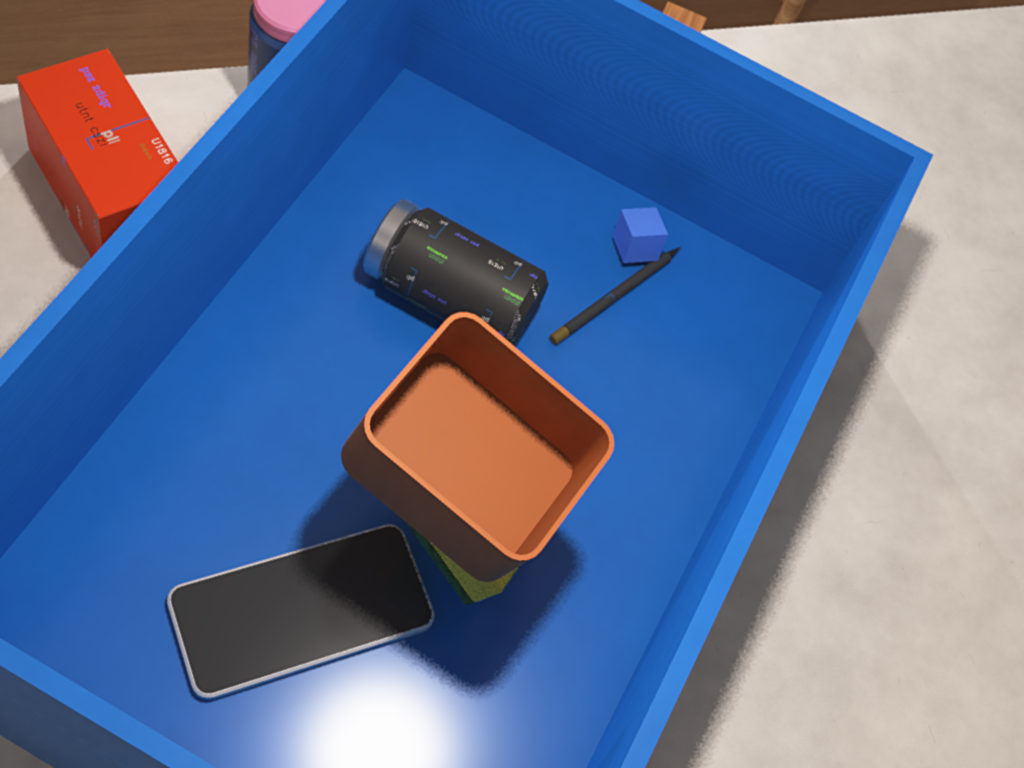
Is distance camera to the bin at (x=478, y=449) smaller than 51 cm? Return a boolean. false
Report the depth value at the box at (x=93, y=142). around 93.0 cm
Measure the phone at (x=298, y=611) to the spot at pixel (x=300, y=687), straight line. around 4.7 cm
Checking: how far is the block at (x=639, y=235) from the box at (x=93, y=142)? around 39.2 cm
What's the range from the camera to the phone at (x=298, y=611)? around 86.5 cm
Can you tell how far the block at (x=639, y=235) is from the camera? around 102.6 cm
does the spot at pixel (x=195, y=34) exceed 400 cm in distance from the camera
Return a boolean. false
